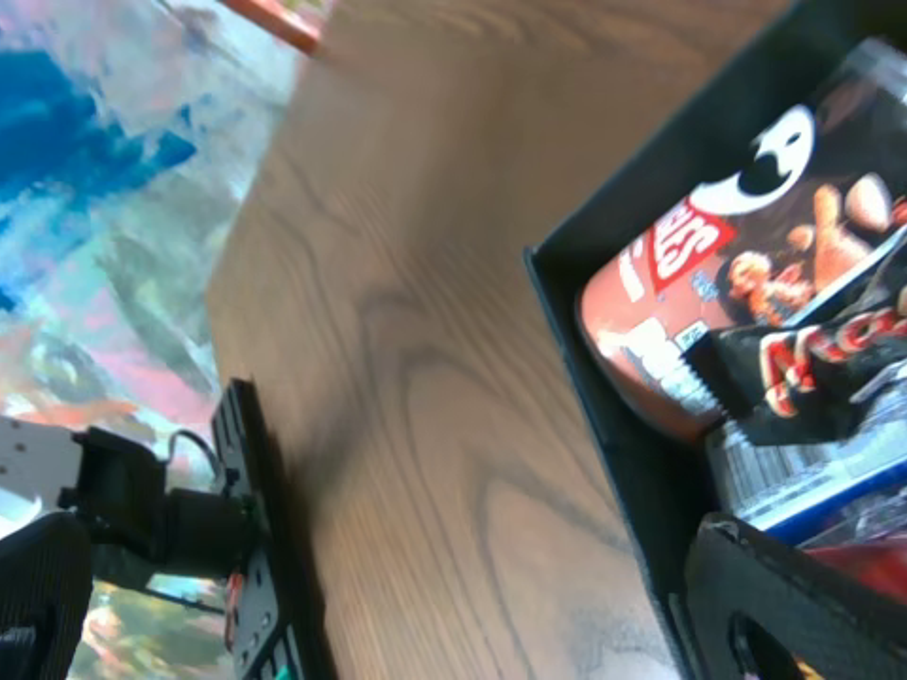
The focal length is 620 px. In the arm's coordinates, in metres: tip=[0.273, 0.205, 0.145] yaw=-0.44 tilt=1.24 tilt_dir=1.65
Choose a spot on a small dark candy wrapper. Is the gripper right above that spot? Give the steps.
Small dark candy wrapper: pixel (794, 378)
Going straight down, the gripper lands at: (851, 626)
Error right in the picture ≈ 0.035 m, after correcting for the viewing angle (in raw pixels, the point is left of the landing spot)
Error up in the picture ≈ 0.041 m
Picture right, in the arm's axes = (cos(yaw), sin(yaw)) = (cos(-0.44), sin(-0.44)) = (0.905, -0.426)
Picture up, in the arm's axes = (-sin(yaw), cos(yaw)) = (0.426, 0.905)
Move = error right * picture right + error up * picture up = 0.035 * (0.905, -0.426) + 0.041 * (0.426, 0.905) = (0.049, 0.022) m
Target = tip + move = (0.273, 0.205) + (0.049, 0.022) = (0.322, 0.227) m
Length of the move = sqrt(0.049^2 + 0.022^2) = 0.054 m
Lined up (within 0.02 m)? 0.054 >= 0.02, so no
